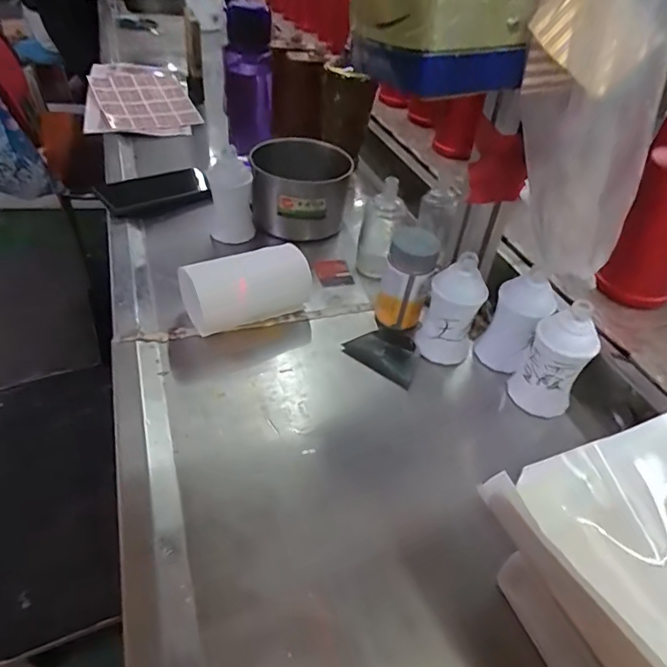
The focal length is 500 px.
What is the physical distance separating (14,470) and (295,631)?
3.133 ft

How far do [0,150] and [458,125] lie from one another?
3.087ft

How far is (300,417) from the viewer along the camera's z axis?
0.465m

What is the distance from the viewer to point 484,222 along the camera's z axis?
526 mm

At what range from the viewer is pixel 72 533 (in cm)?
87.5

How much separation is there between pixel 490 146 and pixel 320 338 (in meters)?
0.265

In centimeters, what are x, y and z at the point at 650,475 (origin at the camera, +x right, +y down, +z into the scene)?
(23.7, 10.6, 37.0)

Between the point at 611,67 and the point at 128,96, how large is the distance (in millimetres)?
860

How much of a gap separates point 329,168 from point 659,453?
54.1 centimetres

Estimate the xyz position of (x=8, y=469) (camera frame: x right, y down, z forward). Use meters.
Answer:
(-0.686, 0.287, 1.045)

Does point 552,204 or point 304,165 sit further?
point 304,165

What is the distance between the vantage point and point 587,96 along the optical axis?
35.2 cm

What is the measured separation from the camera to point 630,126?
1.141 feet

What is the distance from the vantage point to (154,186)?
2.514 ft

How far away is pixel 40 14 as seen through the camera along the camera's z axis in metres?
1.979

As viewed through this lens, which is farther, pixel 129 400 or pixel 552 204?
pixel 129 400

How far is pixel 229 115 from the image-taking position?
0.778 metres

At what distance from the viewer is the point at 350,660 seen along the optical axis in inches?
12.70

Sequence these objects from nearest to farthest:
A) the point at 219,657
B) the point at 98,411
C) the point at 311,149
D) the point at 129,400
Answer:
1. the point at 219,657
2. the point at 129,400
3. the point at 311,149
4. the point at 98,411

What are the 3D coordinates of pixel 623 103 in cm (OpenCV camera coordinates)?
(20.0, -15.8, 34.0)

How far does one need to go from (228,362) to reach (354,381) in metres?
0.140

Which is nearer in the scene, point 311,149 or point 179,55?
point 311,149

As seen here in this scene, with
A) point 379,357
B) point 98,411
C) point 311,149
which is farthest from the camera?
point 98,411
